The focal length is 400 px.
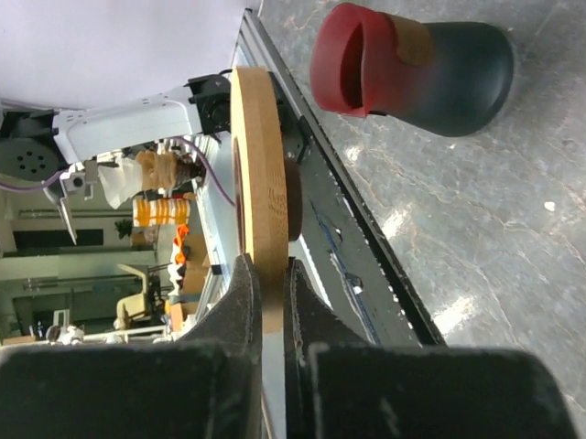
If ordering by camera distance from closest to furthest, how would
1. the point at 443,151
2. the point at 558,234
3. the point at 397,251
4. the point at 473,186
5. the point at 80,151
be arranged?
the point at 558,234 < the point at 473,186 < the point at 443,151 < the point at 397,251 < the point at 80,151

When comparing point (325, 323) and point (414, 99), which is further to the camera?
point (414, 99)

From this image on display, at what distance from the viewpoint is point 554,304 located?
27.6 cm

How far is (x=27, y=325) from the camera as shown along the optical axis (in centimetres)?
540.9

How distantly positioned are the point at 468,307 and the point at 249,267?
275 mm

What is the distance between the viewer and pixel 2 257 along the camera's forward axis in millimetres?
5511

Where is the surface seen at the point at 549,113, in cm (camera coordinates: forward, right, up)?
(27.6, 17.7, 7.3)

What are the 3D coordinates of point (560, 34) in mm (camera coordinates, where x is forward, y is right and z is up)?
(269, 180, 125)

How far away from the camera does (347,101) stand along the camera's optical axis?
0.290 metres

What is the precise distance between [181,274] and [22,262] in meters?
4.017

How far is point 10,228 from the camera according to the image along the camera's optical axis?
5.657 meters

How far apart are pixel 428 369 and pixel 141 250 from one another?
675.7cm

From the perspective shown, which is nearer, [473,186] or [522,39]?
[522,39]

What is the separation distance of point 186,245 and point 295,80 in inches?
103.64

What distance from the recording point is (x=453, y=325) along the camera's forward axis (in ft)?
1.162

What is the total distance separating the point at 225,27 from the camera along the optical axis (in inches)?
32.34

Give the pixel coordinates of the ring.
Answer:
(260, 137)

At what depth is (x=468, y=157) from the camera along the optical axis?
0.336 metres
